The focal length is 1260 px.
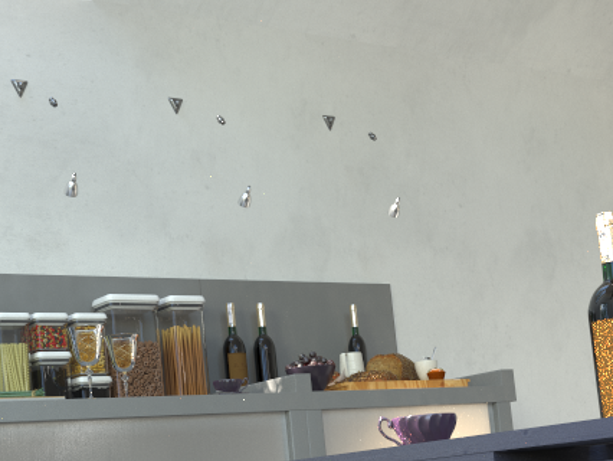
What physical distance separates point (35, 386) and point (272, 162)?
47.6 inches

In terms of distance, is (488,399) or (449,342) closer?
(488,399)

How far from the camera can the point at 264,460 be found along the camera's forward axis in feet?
11.0

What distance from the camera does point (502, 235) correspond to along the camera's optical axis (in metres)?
4.81

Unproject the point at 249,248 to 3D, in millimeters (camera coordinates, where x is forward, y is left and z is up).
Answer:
(4143, 187, -62)

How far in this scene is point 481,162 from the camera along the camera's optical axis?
483 centimetres

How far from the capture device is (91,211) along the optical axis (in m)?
3.85

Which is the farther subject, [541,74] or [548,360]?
[541,74]

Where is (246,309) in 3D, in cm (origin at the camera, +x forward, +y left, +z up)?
(407, 20, -26)

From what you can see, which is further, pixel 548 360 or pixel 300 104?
pixel 548 360

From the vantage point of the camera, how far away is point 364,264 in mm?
4400

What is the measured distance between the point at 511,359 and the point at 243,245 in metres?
1.19

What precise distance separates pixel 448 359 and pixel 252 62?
1.24m

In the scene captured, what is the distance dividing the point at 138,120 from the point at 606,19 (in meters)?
2.10

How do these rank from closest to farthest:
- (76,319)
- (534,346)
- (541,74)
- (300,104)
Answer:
(76,319), (300,104), (534,346), (541,74)

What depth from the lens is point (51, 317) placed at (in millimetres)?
3531

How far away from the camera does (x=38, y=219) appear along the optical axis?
374cm

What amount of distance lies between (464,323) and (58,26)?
1766 mm

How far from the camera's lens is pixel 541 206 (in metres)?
4.96

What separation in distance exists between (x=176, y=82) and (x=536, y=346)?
1.70 metres

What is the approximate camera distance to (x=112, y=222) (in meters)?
3.88

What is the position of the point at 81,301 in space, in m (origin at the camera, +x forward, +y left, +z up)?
(3.75, 0.67, -0.21)

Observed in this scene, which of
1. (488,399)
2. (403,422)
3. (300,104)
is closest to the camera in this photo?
(403,422)
